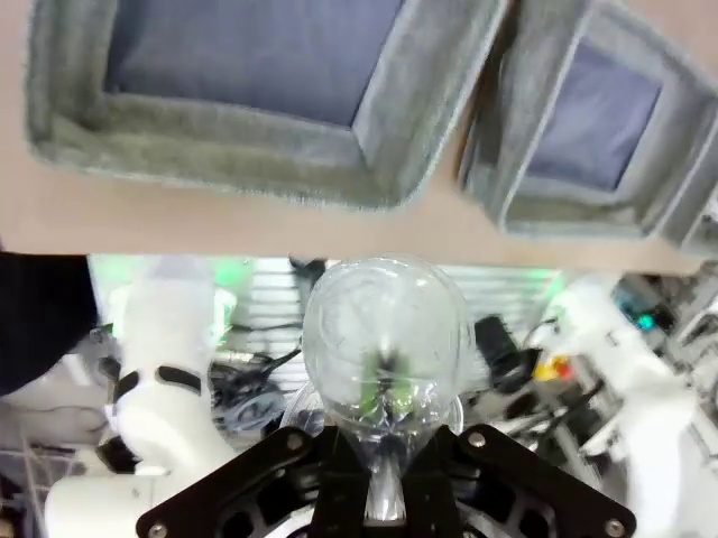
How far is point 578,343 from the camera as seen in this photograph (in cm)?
77.4

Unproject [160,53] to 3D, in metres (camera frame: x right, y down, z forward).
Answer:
(-0.150, -0.163, 0.241)

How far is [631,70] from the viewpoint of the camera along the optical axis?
337mm

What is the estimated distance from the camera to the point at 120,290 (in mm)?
511

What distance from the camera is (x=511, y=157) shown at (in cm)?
30.0

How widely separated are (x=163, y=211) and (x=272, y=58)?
16.4 cm

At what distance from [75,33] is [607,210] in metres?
0.57

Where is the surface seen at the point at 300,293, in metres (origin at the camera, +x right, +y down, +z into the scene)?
(-0.097, 0.027, 0.605)

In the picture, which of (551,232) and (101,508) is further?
(551,232)

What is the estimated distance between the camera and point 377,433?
10.6 cm

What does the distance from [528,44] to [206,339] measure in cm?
48.4

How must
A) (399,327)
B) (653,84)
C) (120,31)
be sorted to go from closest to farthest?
1. (399,327)
2. (120,31)
3. (653,84)

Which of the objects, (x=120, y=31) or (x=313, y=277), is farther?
(x=313, y=277)

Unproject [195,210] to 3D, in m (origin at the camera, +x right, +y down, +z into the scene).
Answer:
(-0.151, -0.058, 0.339)

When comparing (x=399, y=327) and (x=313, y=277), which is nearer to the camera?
(x=399, y=327)

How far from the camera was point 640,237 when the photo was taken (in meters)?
0.42

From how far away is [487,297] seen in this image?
2.545ft

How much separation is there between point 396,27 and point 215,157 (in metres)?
0.17

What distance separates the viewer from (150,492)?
29.6cm

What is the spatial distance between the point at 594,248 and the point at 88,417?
2.37 m

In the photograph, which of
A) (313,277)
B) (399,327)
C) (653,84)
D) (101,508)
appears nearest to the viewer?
(399,327)

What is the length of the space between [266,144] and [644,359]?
0.77 metres

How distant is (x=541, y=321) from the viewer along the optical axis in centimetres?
84.2
